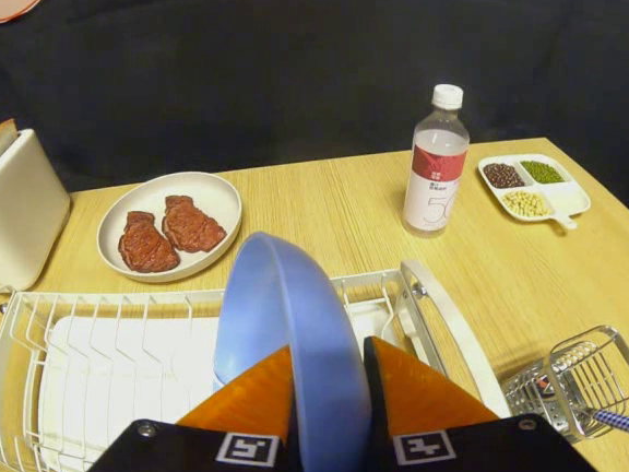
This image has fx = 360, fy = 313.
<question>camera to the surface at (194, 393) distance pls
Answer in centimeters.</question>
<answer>27.3 cm</answer>
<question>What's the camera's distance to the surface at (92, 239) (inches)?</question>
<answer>17.2 in</answer>
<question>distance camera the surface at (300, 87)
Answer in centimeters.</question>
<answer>52.8 cm</answer>
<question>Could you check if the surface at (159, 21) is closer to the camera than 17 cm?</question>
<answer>no</answer>
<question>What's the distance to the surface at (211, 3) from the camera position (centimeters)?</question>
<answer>40.1 cm</answer>
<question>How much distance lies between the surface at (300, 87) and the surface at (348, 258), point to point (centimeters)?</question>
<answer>33.4 cm</answer>
